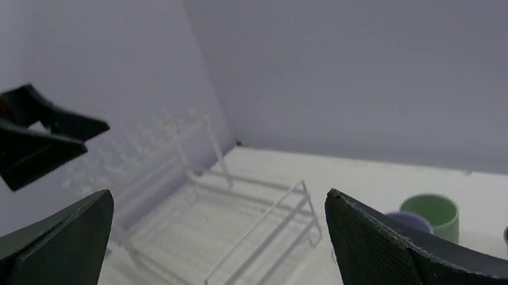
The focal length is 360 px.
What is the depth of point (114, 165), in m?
0.95
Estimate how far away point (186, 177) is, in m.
1.10
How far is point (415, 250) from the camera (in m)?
0.09
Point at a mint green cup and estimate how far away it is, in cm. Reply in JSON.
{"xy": [437, 208], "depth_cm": 54.4}
